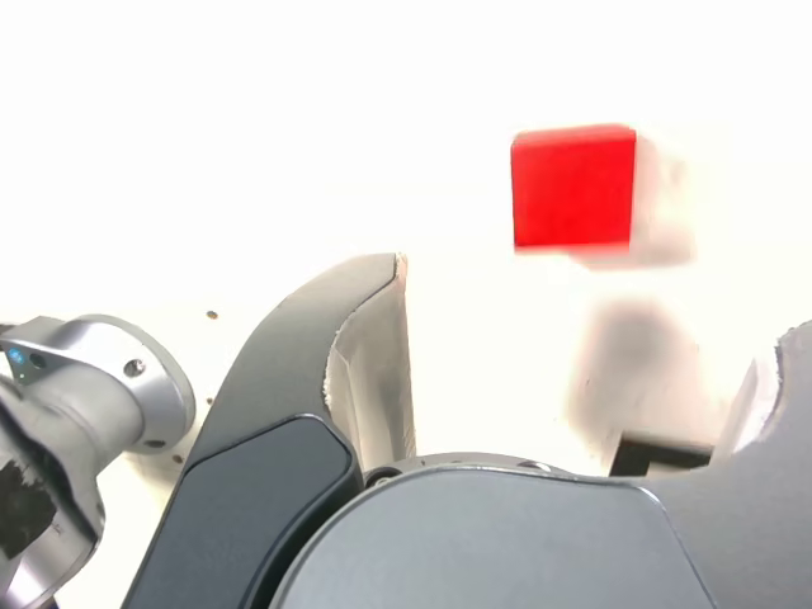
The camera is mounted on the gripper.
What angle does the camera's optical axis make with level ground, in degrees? 61
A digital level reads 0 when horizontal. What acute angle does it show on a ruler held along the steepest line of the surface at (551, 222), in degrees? 2
